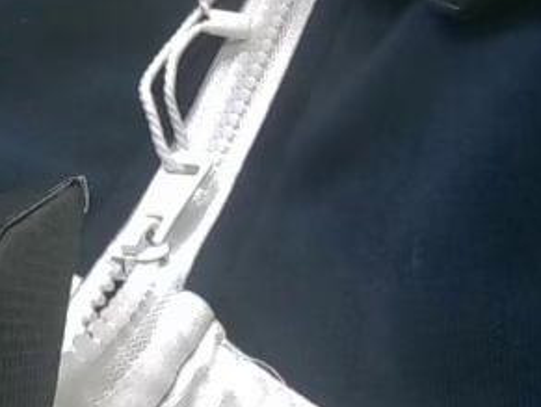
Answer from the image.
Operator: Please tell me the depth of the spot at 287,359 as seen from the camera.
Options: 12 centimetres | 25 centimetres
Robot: 12 centimetres
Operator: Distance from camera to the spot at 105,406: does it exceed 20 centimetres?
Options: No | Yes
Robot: No
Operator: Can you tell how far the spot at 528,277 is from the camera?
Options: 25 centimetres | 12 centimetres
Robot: 12 centimetres
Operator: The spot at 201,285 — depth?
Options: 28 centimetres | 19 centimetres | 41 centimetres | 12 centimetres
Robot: 12 centimetres
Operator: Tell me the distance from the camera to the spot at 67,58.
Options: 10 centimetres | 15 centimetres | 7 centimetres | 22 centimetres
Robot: 15 centimetres
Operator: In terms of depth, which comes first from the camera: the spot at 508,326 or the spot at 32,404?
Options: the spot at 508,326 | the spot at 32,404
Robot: the spot at 32,404
